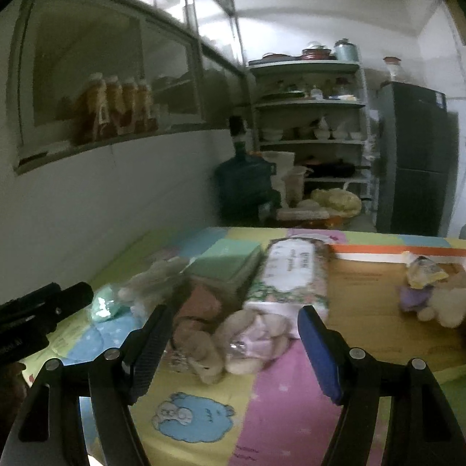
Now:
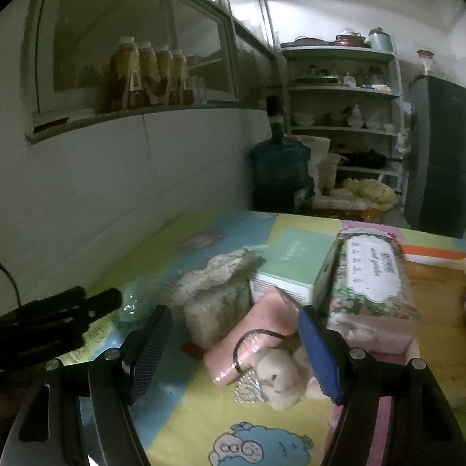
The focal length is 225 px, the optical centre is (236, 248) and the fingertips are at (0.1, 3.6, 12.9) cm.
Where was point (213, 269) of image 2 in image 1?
[153, 272]
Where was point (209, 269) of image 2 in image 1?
[150, 271]
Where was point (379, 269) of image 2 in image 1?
[293, 265]
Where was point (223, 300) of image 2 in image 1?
[163, 295]
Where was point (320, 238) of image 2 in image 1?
[245, 244]
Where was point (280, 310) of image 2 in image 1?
[204, 301]
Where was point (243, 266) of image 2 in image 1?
[177, 268]
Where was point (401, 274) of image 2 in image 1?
[316, 268]
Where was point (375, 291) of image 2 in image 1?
[285, 283]
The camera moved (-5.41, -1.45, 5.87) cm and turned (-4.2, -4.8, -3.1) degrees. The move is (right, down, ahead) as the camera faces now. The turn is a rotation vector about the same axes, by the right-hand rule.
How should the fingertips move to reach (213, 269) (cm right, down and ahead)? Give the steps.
In image 1: (153, 272)
Lens distortion: too large to triangulate
Depth ≈ 18.5 cm
Right of the camera = (x − centre x) × depth / focal length = (213 − 236) × 18.5 / 225 = -1.9 cm
Down from the camera = (y − centre y) × depth / focal length = (269 − 248) × 18.5 / 225 = 1.7 cm
From the fingertips = (right, down, depth) − fingertips = (-1.9, 1.7, 18.5) − (0.1, 3.6, 12.9) = (-2.0, -1.9, 5.6) cm
Would closing now pinch that exact spot? no
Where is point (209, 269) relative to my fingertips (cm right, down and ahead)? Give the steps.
In image 1: (150, 271)
Lens distortion: too large to triangulate
Depth ≈ 18.6 cm
Right of the camera = (x − centre x) × depth / focal length = (209 − 236) × 18.6 / 225 = -2.2 cm
Down from the camera = (y − centre y) × depth / focal length = (269 − 248) × 18.6 / 225 = 1.7 cm
From the fingertips = (right, down, depth) − fingertips = (-2.2, 1.7, 18.6) − (0.1, 3.6, 12.9) = (-2.3, -1.9, 5.7) cm
Would closing now pinch that exact spot? no
